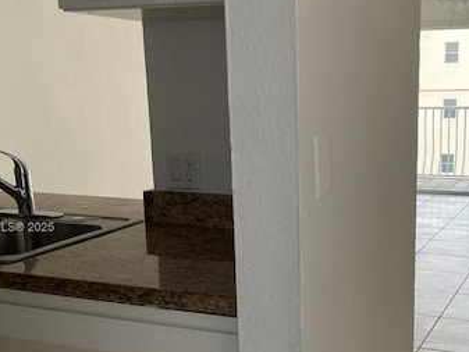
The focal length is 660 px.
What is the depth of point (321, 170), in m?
1.15
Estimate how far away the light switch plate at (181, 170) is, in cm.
208.8
